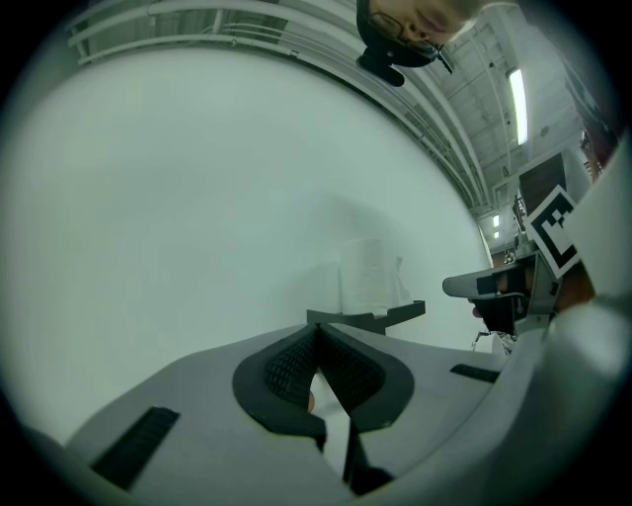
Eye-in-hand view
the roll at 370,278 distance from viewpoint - 196 mm
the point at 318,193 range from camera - 281 mm
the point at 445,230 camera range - 659 mm
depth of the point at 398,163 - 577 mm
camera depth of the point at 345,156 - 370 mm
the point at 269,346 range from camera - 70 mm
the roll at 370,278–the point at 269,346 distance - 162 mm
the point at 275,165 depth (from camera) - 252 mm
